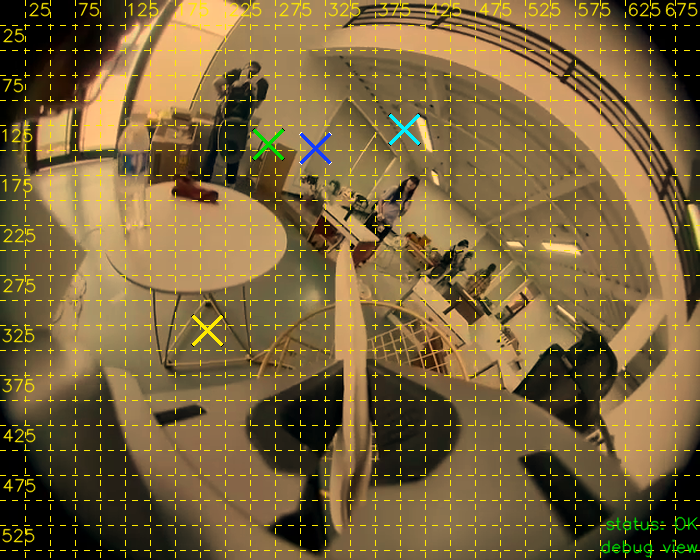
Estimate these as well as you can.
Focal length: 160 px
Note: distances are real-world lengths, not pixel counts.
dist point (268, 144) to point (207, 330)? Approximately 254 cm.
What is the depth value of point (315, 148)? Approximately 301 cm.
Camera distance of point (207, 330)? Approximately 67 cm.
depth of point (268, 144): Approximately 185 cm.
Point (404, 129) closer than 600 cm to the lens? Yep.
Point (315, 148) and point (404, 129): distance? Approximately 235 cm.
